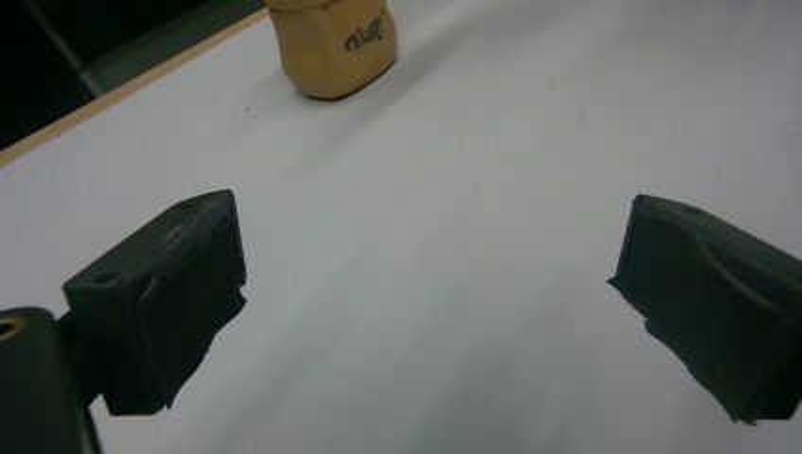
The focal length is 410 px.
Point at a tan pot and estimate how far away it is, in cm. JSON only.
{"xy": [335, 33], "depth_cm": 25.0}
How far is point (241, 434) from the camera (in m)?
0.14
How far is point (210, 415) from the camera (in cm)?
14.3
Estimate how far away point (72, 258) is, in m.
0.22
